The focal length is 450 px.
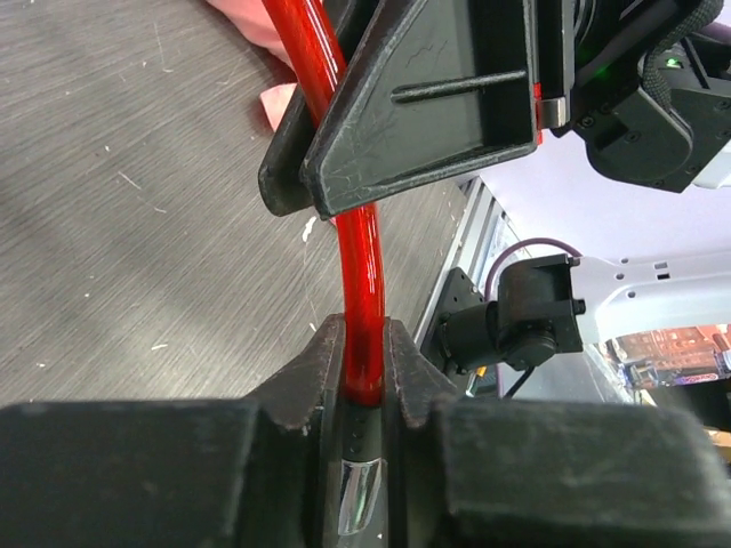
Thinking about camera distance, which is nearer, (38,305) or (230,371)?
(38,305)

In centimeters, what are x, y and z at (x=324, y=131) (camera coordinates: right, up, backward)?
(-0.9, 3.3, -10.2)

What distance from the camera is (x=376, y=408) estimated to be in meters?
0.132

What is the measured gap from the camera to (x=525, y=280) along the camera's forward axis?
0.398 meters

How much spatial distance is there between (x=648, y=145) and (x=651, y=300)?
174 mm

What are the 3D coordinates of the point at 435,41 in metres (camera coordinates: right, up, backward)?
(0.019, 0.064, -0.121)

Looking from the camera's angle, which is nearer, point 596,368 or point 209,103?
point 209,103

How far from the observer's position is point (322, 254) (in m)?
0.403

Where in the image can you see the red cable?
(360,263)

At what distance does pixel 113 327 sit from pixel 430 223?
377 millimetres

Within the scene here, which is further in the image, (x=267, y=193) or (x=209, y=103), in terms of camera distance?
(x=209, y=103)

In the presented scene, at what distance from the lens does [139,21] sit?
13.64 inches

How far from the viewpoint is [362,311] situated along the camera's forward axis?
13.2 centimetres

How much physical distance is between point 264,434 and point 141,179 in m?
0.312

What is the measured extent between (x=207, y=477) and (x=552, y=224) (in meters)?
0.742

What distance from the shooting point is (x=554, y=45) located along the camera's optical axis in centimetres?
14.3

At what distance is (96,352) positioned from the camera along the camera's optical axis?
0.826 ft

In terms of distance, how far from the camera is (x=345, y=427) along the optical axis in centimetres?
12.9
